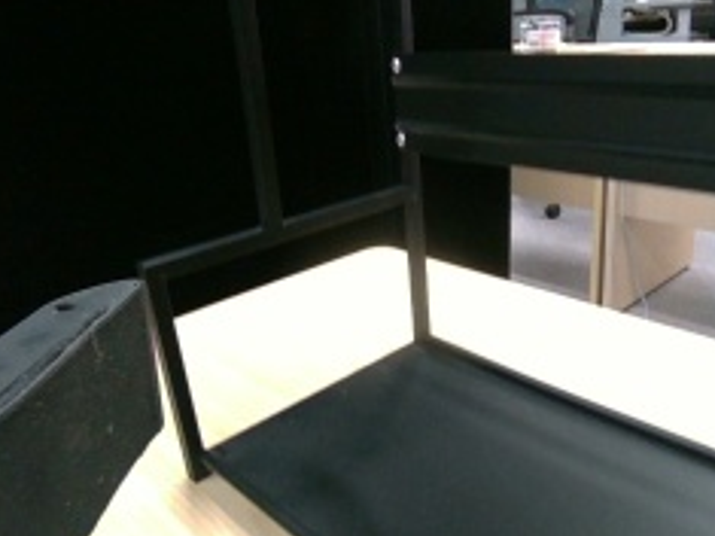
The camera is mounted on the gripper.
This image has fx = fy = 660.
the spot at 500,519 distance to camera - 32.8 cm
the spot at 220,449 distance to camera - 40.3 cm
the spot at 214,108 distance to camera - 142.2 cm
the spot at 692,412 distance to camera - 40.7 cm
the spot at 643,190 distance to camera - 163.0 cm
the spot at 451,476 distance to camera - 36.4 cm
